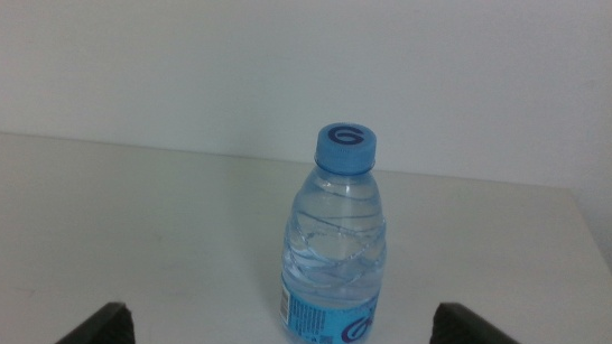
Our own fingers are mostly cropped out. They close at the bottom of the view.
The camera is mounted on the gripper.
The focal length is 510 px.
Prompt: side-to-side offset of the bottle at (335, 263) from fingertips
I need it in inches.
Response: Right: 1.4 in

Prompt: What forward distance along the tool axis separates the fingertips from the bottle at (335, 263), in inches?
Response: Roughly 6.2 in

